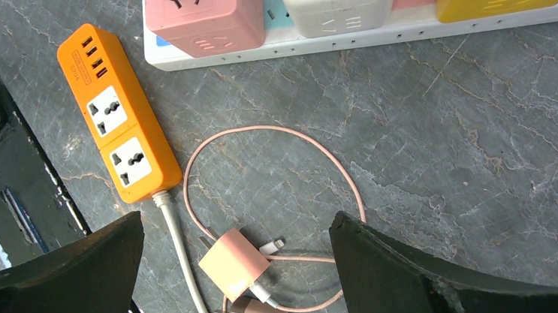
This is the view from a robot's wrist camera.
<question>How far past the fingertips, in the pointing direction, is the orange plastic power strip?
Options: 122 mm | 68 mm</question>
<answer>122 mm</answer>
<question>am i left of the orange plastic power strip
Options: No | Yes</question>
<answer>No</answer>
